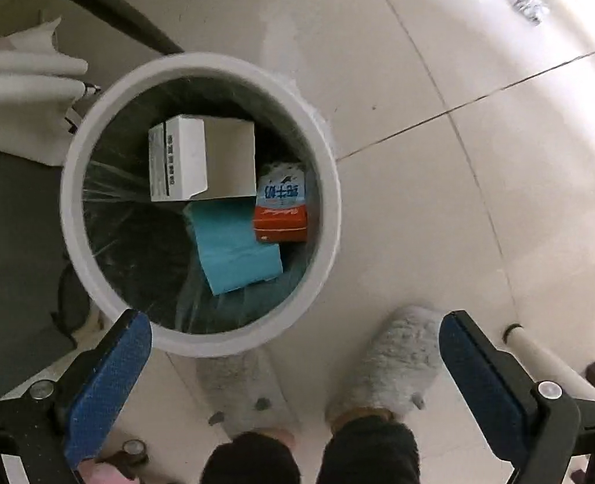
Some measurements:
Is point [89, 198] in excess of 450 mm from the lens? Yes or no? No.
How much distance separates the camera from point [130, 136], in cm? 30.2 cm, roughly.
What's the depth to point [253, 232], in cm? Roughly 34.6 cm.
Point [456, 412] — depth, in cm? About 55.2 cm.
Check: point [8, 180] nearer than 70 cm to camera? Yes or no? Yes.
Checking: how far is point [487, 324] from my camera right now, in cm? That's 52.3 cm.
